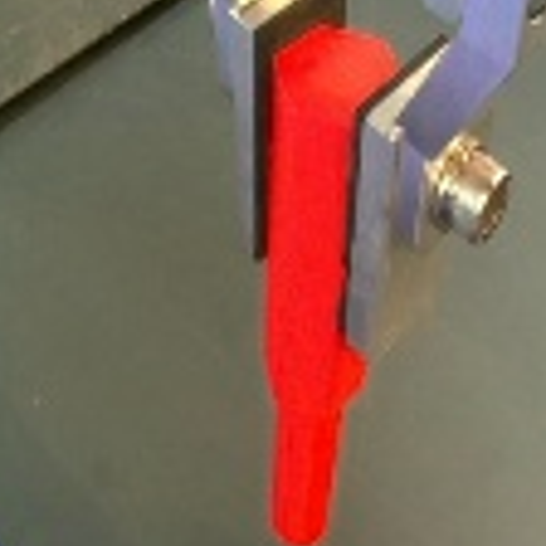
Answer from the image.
Give me the depth of point (207, 538).
(a) 398mm
(b) 215mm

b

how far away is point (319, 265) from the camera in this shot
(a) 145mm
(b) 41mm
(c) 22mm
(d) 77mm

a

Please identify which of point (446, 524) and point (441, 114) is nearest the camera.
(a) point (446, 524)
(b) point (441, 114)

b

Let me know the depth of point (153, 158).
(a) 218mm
(b) 310mm

b

Using depth, how far is point (153, 158) from point (441, 114)?
(a) 206mm
(b) 328mm

a

Distance of point (416, 31) from the lens?
(a) 360mm
(b) 166mm
(c) 244mm

a

